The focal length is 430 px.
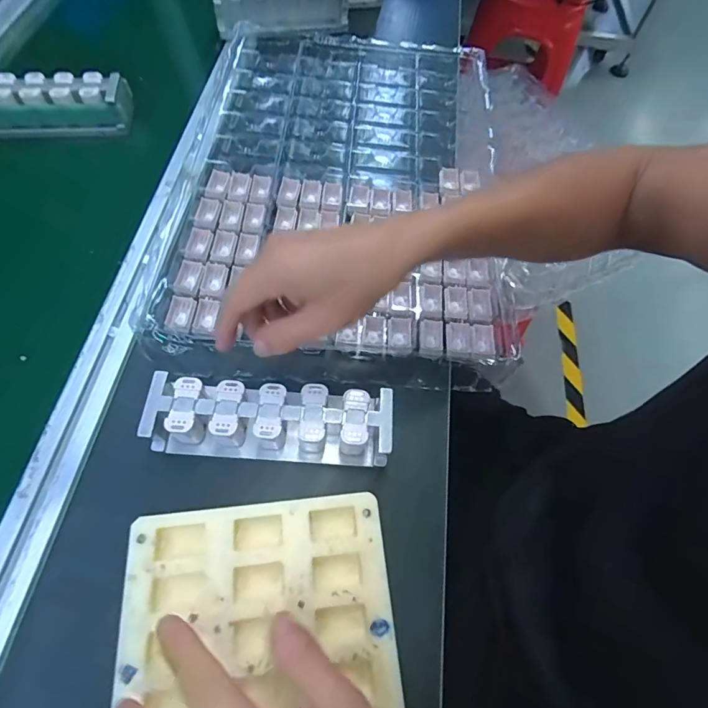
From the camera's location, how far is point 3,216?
0.480 metres

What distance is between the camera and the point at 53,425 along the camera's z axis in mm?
360

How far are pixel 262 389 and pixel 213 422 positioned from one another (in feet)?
0.143

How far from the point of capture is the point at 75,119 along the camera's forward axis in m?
0.509

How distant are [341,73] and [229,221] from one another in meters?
0.307

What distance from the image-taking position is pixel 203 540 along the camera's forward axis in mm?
307

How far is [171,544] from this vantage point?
305 millimetres

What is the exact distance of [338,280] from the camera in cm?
28.1

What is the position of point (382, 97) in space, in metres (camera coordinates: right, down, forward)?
(0.040, -0.353, 0.588)

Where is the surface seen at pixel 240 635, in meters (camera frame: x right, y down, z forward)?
(-0.075, 0.187, 0.283)

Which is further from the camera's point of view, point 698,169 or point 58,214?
point 58,214

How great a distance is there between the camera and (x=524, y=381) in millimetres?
1264

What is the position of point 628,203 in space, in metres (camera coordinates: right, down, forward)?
(0.206, -0.113, 0.320)

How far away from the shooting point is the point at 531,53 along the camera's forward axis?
6.271 feet

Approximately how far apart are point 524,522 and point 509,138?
2.569ft

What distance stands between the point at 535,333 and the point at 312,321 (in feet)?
3.720

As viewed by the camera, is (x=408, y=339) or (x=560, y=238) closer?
(x=560, y=238)

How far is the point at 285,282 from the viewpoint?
277 millimetres

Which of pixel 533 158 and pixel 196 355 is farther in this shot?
pixel 533 158

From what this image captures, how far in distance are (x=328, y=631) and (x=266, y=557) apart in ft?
0.211

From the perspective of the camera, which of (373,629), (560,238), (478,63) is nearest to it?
(373,629)

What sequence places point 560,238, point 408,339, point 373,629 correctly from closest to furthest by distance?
point 373,629
point 560,238
point 408,339

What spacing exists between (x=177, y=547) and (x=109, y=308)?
23.4 cm
